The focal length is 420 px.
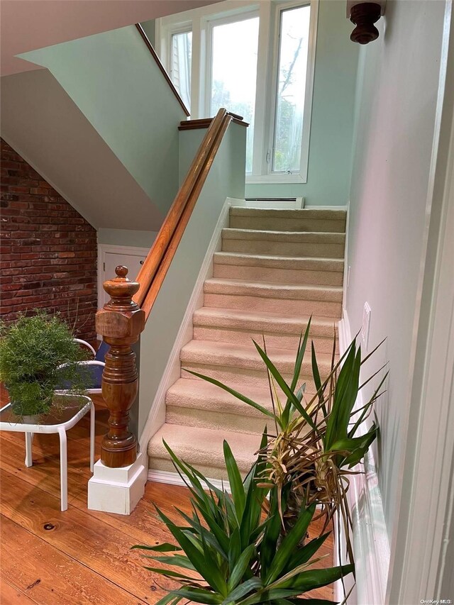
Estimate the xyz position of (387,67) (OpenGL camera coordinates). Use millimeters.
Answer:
(535, 785, -1404)

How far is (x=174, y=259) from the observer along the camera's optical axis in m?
2.41

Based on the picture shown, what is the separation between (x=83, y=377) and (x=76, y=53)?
7.09 feet

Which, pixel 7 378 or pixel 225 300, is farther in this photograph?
pixel 225 300

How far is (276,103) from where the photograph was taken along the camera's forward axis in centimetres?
486

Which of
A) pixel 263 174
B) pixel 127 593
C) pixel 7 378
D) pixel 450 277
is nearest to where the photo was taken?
pixel 450 277

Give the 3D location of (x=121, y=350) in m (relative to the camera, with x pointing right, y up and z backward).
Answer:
(-0.46, -0.21, -1.83)

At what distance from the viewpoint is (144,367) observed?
6.91 feet

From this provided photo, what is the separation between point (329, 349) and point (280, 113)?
335 cm

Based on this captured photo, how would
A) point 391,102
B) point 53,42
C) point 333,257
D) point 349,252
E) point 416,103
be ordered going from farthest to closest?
point 333,257
point 349,252
point 53,42
point 391,102
point 416,103

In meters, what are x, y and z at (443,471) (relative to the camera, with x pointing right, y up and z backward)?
(0.30, -0.24, -0.59)

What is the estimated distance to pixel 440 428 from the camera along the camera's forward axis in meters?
0.59

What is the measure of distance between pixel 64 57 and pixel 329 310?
92.7 inches

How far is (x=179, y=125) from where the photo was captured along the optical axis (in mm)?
3941

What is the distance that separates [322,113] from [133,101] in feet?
7.08

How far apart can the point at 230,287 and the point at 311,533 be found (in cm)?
162

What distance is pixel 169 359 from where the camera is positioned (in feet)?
7.98

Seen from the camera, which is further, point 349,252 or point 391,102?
point 349,252

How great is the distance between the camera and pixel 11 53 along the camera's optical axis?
7.52ft

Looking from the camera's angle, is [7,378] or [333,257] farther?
[333,257]

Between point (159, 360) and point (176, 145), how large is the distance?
246cm

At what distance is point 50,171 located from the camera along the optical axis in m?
3.73

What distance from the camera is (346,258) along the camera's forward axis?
289 centimetres
